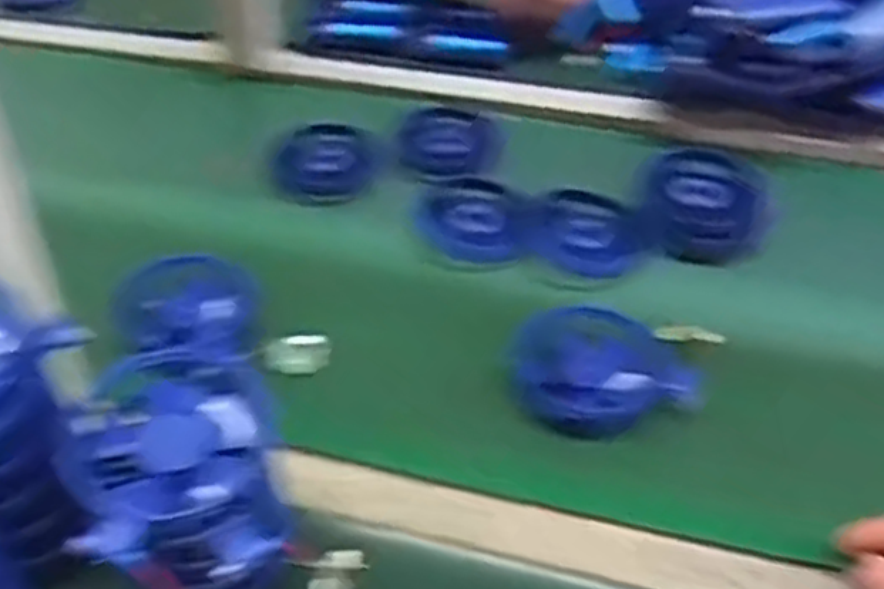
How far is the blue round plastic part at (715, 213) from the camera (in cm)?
72.1
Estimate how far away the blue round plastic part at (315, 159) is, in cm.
78.3
